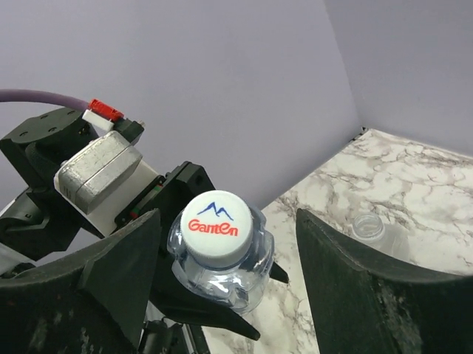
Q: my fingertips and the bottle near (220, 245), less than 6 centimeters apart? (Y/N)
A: Y
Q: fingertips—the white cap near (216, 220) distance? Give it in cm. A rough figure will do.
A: 3 centimeters
